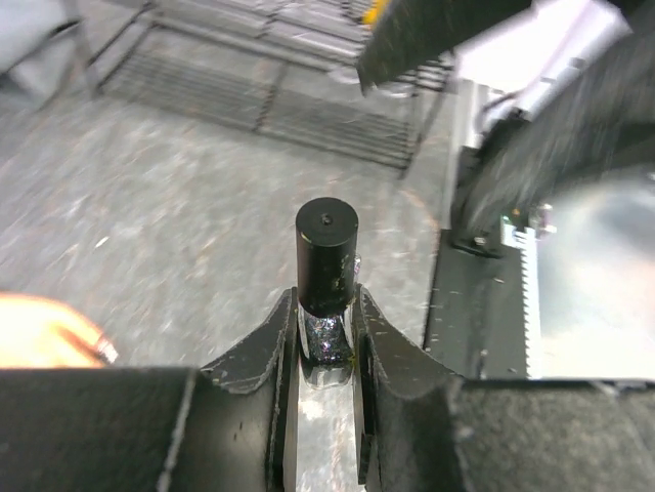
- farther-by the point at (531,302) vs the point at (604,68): 15.8 inches
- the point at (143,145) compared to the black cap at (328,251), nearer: the black cap at (328,251)
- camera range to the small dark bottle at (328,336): 4.4 inches
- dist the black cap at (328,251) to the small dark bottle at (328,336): 1.2 inches
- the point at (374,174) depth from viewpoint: 21.7 inches
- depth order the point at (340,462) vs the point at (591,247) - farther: the point at (591,247)
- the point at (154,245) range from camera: 16.7 inches
